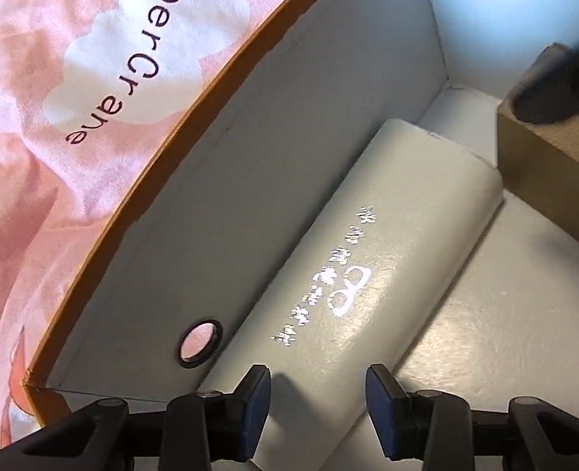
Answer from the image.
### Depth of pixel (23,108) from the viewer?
32.7 cm

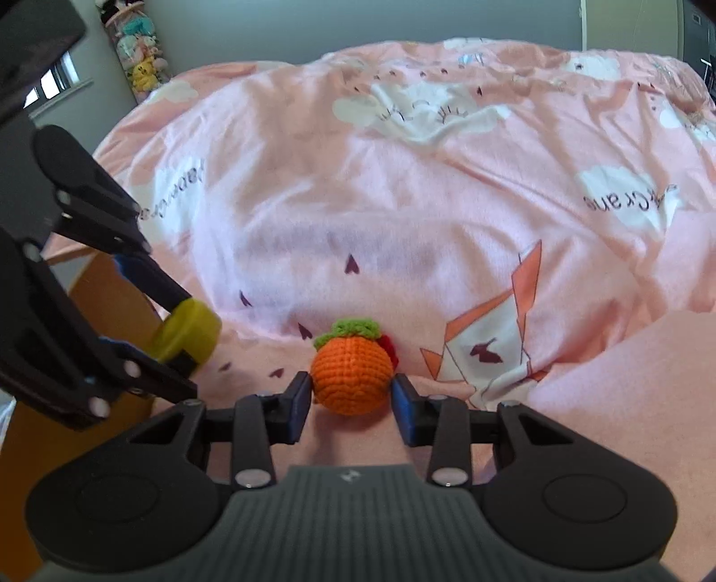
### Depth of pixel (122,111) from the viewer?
137.2 cm

